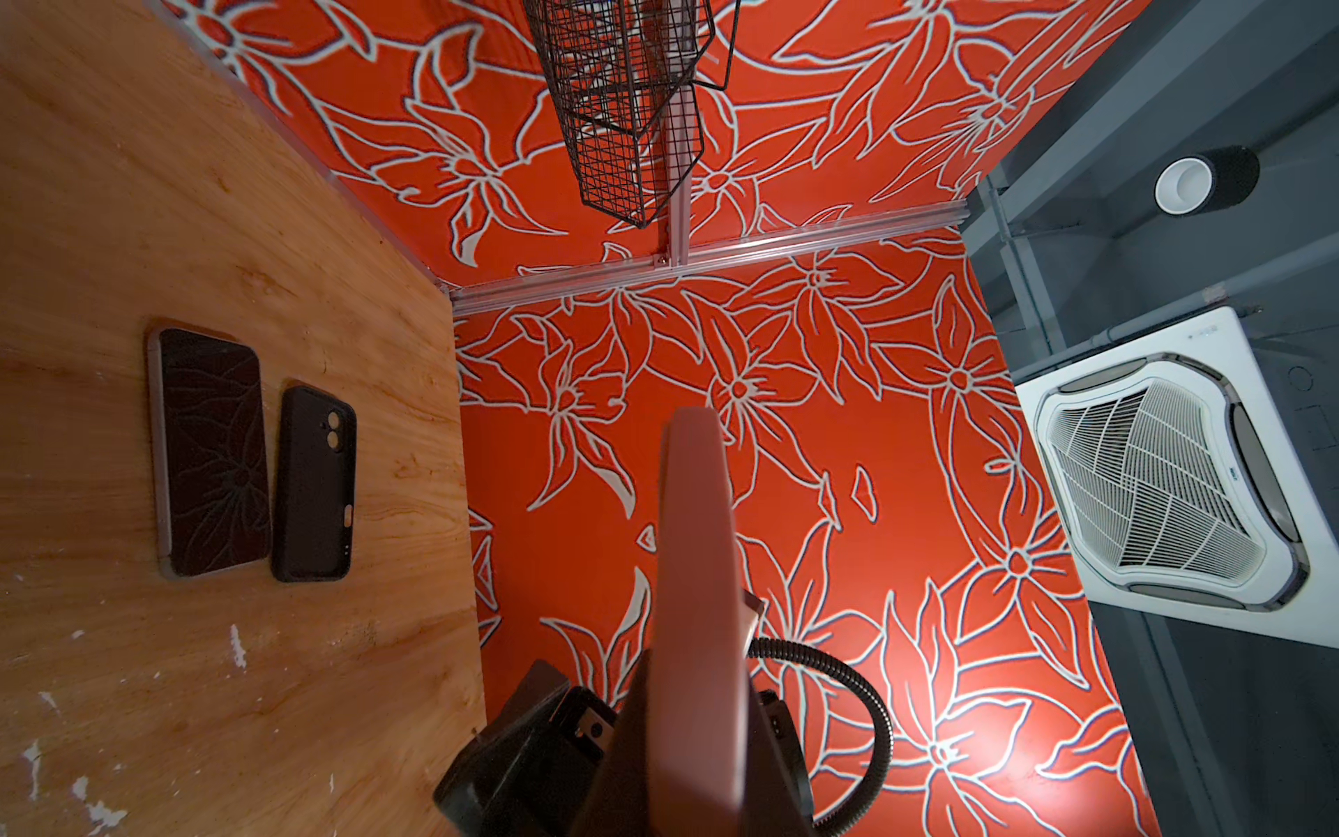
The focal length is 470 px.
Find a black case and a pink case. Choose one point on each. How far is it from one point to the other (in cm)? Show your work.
Black case: pixel (314, 483), depth ≈ 39.8 cm
Pink case: pixel (699, 579), depth ≈ 6.7 cm
Offset in the image plane ≈ 31.6 cm
Depth offset = 39.8 - 6.7 = 33.1 cm
Total distance = √(offset in the image plane² + depth offset²) = √(31.6² + 33.1²) = 45.8 cm
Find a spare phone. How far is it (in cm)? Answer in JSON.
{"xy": [210, 452], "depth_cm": 30.8}
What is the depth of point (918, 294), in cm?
85.7
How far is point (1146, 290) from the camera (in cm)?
238.5
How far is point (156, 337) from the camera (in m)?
0.29
